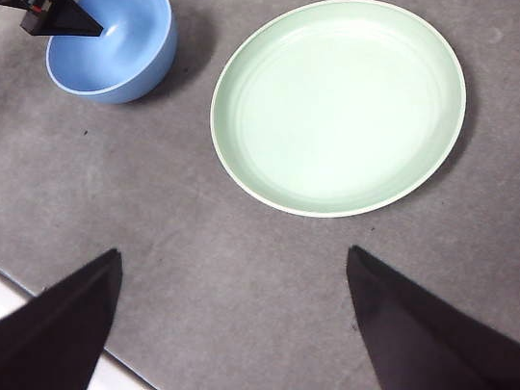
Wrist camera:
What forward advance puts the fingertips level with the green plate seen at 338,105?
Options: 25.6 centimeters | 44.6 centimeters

25.6 centimeters

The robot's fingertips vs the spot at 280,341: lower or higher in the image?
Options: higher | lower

higher

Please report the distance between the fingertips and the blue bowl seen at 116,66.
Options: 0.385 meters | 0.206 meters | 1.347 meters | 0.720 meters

0.385 meters

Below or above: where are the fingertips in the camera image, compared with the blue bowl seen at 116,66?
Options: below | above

below

